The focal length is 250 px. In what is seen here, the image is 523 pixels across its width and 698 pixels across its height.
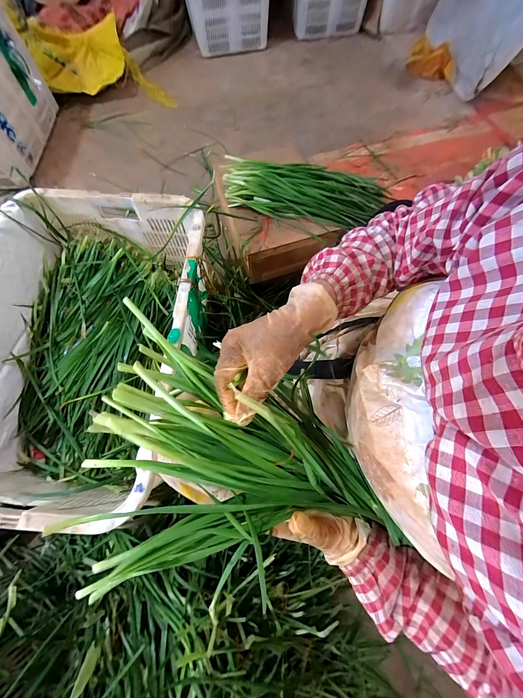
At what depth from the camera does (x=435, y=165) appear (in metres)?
1.060

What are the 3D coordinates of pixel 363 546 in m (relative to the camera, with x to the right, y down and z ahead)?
(0.114, 0.219, 0.275)

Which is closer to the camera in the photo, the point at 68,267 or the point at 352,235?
the point at 352,235

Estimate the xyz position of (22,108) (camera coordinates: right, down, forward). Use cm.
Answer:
(-99.1, -99.5, 102.9)

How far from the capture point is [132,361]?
2.066 ft

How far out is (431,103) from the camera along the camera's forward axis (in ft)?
3.944

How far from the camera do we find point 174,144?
1.143m

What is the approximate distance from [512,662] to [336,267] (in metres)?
0.292

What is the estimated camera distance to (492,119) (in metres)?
1.151

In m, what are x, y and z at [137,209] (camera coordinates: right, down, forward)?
(-0.302, -0.341, 0.605)

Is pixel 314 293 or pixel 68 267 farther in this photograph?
pixel 68 267

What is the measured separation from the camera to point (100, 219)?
644mm

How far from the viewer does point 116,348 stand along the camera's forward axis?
24.43 inches

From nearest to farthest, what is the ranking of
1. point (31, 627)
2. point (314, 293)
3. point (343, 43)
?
point (314, 293) → point (31, 627) → point (343, 43)

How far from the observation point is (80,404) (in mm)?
574

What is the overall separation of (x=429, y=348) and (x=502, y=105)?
1.819 m

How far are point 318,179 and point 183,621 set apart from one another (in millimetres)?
960

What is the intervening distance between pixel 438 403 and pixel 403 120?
1.609m

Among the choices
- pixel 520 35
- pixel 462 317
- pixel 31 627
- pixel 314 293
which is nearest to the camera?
pixel 462 317

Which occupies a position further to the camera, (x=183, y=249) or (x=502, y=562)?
(x=183, y=249)

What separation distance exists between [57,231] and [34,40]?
122.4cm

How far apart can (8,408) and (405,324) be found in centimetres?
82.1

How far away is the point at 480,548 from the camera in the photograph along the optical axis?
139mm
